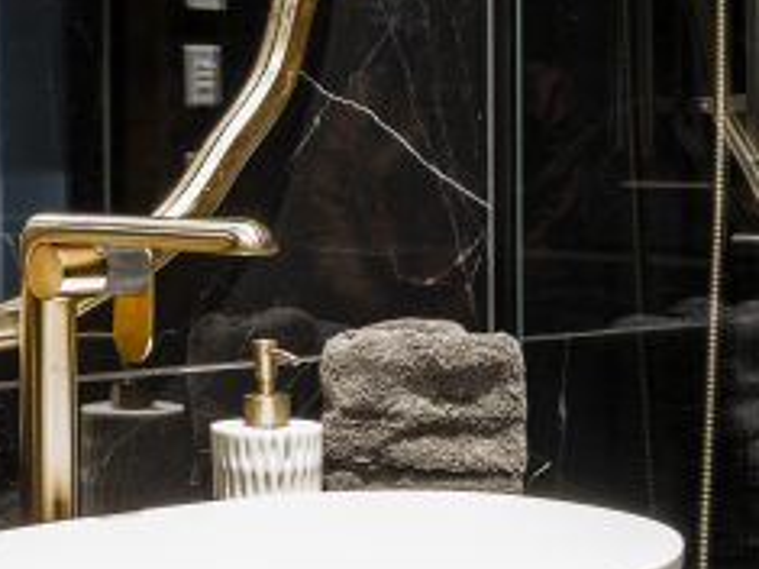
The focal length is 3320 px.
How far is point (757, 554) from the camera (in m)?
2.611
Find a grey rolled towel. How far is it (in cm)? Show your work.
Location: (424, 408)
Endpoints: (324, 399), (524, 415)
Size in the image = sqrt((524 - 324)^2 + (415 - 399)^2) = 201 px
True size ≈ 15.0 cm
Distance = focal length * true size / size in the image = 3320 * 15.0 / 201 = 247.8 cm
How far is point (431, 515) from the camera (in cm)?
227.5
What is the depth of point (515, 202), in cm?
279.9
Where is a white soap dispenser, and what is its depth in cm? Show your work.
Location: (266, 438)
Endpoints: (259, 489), (276, 344)
Size in the image = sqrt((276 - 259)^2 + (489 - 344)^2) = 146 px
True size ≈ 10.5 cm
Distance = focal length * true size / size in the image = 3320 * 10.5 / 146 = 238.8 cm
